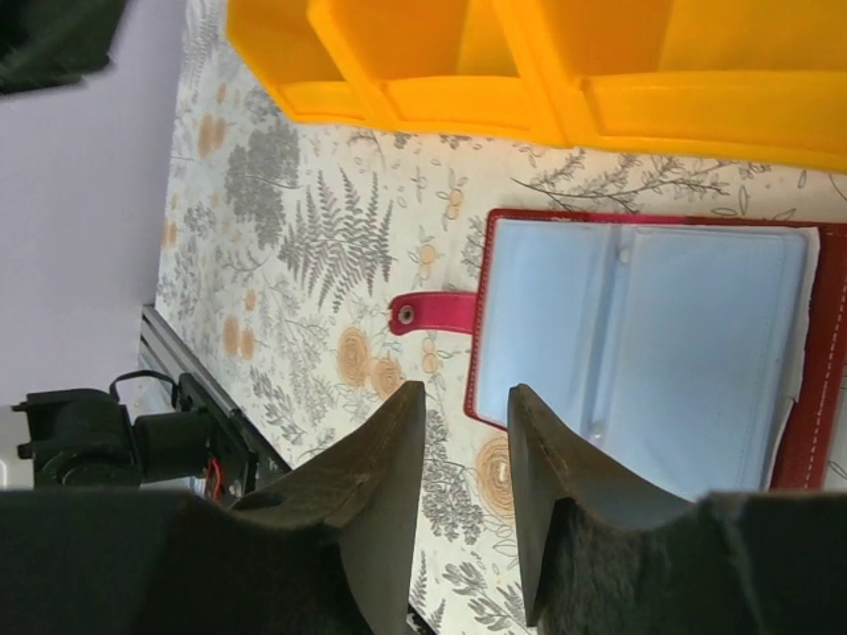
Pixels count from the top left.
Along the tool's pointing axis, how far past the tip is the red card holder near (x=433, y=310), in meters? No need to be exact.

0.11

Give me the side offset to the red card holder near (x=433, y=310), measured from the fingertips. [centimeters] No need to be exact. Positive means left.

+2

